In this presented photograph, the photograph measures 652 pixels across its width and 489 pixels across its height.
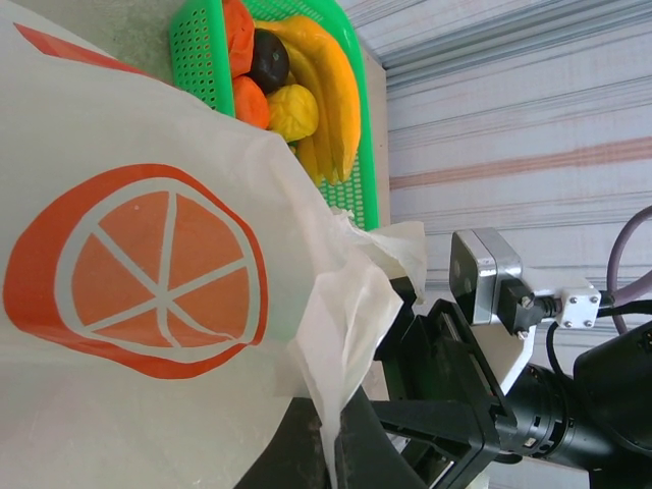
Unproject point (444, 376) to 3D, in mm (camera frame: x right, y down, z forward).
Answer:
(68, 75, 219)

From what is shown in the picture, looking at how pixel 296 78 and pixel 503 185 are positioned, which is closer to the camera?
pixel 296 78

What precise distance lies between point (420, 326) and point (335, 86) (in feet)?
0.973

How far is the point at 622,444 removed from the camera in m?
0.214

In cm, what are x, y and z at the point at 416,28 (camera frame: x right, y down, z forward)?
(18.3, -41.4, 76.4)

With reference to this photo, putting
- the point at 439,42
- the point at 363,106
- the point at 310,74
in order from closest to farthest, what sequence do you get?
the point at 310,74 < the point at 363,106 < the point at 439,42

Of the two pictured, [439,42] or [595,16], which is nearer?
[595,16]

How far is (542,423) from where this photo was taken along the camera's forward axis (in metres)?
0.226

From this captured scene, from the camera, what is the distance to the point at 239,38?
0.357m

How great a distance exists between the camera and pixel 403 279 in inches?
10.17

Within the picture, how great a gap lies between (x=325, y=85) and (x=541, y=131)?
493 millimetres

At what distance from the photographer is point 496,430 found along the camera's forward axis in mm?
185

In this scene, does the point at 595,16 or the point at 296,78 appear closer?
the point at 296,78

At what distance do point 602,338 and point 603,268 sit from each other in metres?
0.119

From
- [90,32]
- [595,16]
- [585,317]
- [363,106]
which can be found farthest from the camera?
[595,16]

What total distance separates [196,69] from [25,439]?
11.89 inches

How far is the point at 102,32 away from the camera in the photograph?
1.059ft

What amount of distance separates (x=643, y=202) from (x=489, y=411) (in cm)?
65.6

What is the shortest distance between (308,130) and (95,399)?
1.096 feet

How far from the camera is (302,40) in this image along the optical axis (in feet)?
1.423

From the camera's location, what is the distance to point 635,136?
658 mm

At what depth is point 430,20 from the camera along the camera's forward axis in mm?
740

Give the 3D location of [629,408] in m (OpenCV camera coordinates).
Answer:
(0.161, 0.087, 0.206)
